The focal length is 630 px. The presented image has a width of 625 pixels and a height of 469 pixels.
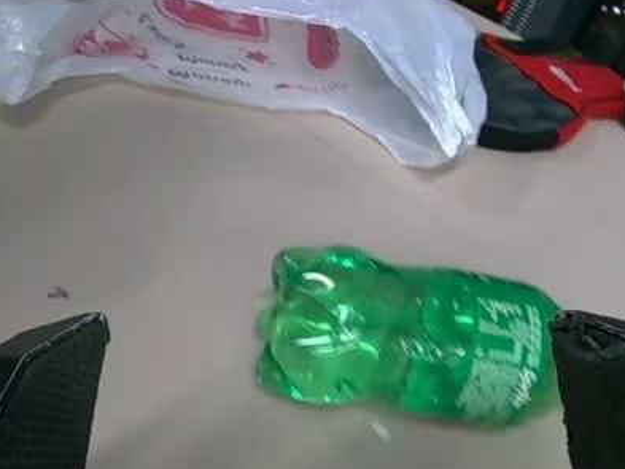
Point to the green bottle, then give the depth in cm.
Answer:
[420, 342], 22.9 cm

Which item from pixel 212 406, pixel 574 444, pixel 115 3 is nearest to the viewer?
pixel 574 444

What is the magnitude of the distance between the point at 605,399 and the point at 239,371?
172 mm

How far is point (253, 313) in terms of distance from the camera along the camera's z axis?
266mm

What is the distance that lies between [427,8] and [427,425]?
264 millimetres

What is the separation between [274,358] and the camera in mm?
230

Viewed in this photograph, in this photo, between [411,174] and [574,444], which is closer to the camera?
[574,444]

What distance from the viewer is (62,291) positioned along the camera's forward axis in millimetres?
244

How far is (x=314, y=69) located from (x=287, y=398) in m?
0.279

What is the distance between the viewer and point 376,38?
15.29 inches

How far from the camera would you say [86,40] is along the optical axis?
388mm

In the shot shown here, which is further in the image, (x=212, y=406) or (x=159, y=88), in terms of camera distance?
(x=159, y=88)

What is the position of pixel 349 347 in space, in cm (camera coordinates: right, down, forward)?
(1.3, 4.0, 22.2)

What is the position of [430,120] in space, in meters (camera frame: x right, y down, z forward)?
(0.069, -0.067, 0.385)

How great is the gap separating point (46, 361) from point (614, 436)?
0.073 m

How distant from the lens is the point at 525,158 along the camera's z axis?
47.6 centimetres

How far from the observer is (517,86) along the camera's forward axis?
0.526m

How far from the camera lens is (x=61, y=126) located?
0.338 metres
